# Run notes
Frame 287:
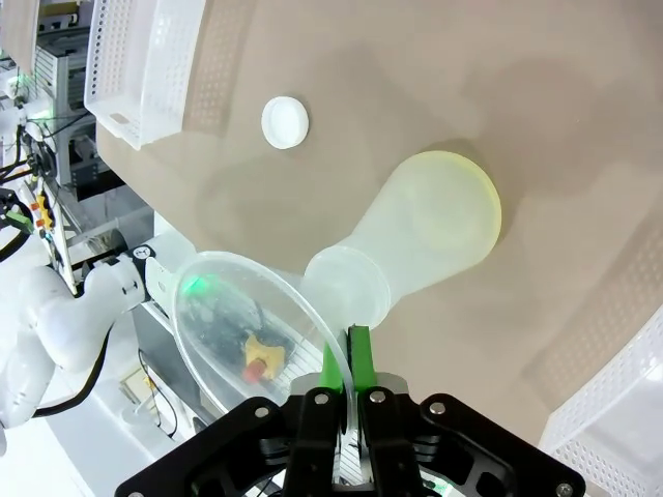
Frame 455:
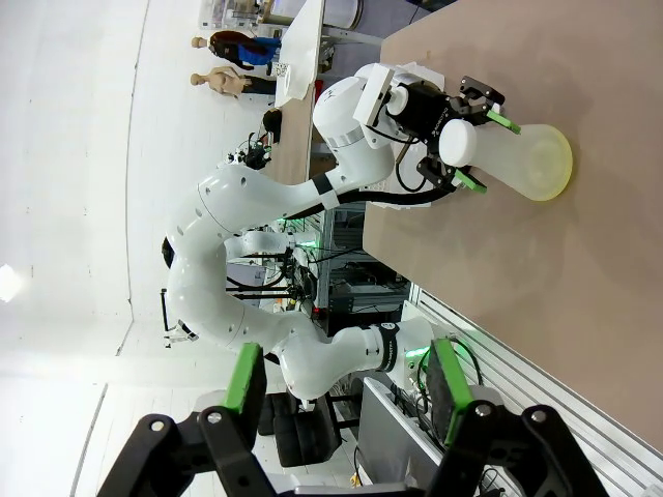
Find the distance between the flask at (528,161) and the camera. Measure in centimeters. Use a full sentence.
From where the picture was taken, the flask at (528,161) is about 40.0 cm away.

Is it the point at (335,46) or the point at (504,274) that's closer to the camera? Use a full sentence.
Of the point at (335,46) and the point at (504,274), nearest the camera position is the point at (504,274).

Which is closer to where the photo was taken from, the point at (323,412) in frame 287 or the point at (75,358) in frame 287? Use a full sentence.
Between the point at (323,412) in frame 287 and the point at (75,358) in frame 287, the one that comes first in depth is the point at (323,412) in frame 287.

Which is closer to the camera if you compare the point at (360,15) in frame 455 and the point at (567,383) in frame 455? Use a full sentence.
Of the point at (360,15) in frame 455 and the point at (567,383) in frame 455, the camera is closer to the point at (567,383) in frame 455.

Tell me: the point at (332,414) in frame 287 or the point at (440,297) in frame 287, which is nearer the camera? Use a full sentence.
When the point at (332,414) in frame 287 and the point at (440,297) in frame 287 are compared by distance to the camera, the closer is the point at (332,414) in frame 287.

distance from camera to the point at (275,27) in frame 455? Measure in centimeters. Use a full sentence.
The point at (275,27) in frame 455 sits 358.4 cm from the camera.

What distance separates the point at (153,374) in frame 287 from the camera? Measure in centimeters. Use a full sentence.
The picture puts the point at (153,374) in frame 287 at a depth of 114.5 cm.

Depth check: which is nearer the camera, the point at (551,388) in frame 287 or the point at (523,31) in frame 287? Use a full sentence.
Between the point at (523,31) in frame 287 and the point at (551,388) in frame 287, the nearer to the camera turns out to be the point at (523,31) in frame 287.

